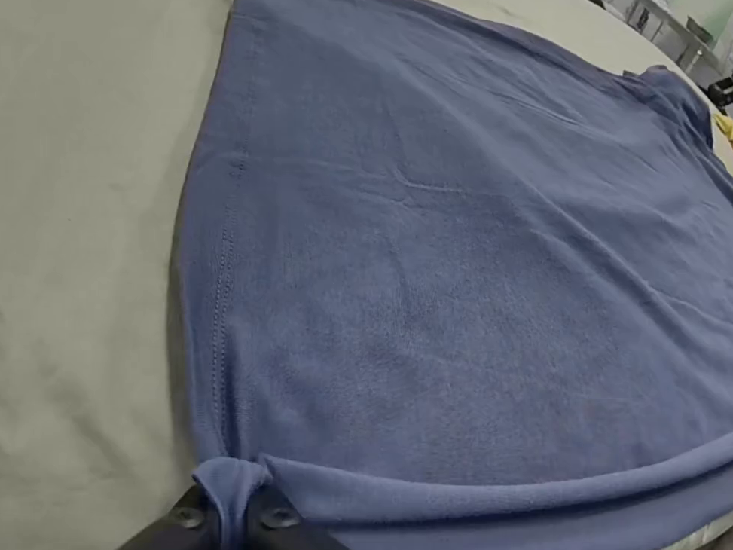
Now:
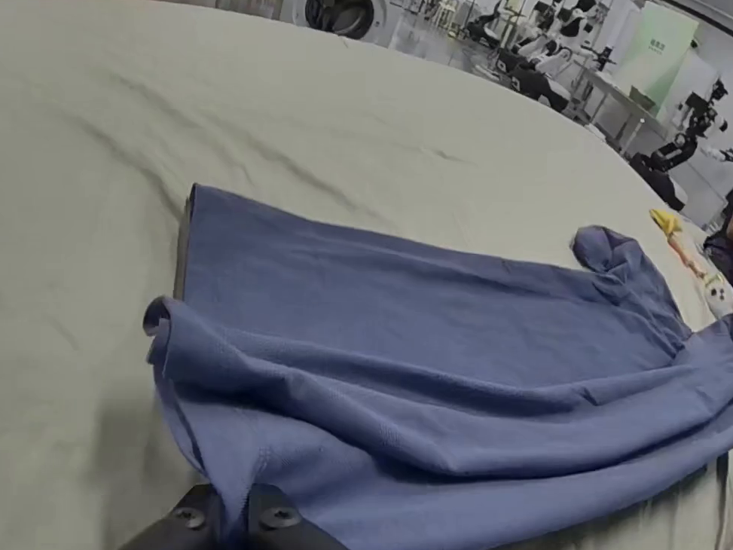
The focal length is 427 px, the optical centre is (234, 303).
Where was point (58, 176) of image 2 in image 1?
out of view
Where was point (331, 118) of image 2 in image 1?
out of view
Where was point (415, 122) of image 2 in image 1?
out of view
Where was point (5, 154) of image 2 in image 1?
out of view
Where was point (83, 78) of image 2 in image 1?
out of view
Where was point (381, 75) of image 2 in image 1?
out of view
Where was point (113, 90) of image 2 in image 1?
out of view
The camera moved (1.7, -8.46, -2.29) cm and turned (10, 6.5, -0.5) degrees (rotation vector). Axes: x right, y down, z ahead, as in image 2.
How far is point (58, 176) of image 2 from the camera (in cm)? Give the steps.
Same point in image 1: out of view, so can't triangulate
Estimated depth ~ 30.6 cm
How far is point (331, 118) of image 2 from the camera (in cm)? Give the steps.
Same point in image 1: out of view, so can't triangulate
Estimated depth ~ 47.3 cm
